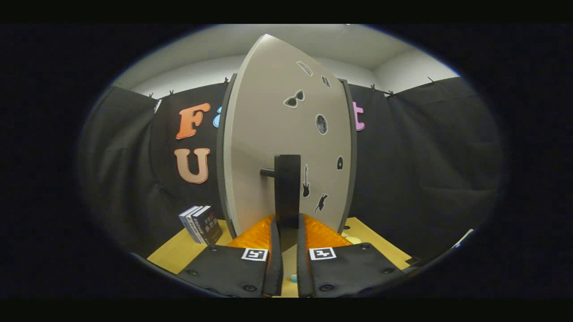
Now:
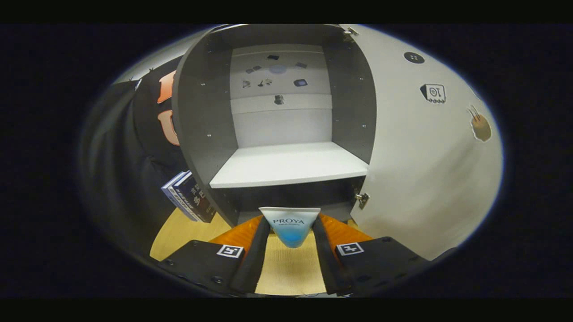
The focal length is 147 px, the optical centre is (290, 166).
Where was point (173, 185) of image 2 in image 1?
[192, 215]
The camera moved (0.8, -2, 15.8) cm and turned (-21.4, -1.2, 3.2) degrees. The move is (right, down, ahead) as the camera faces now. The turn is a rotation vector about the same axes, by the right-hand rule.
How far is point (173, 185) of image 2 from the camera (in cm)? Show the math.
In image 1: (192, 215)
Lens distortion: too large to triangulate
Depth ≈ 39.6 cm
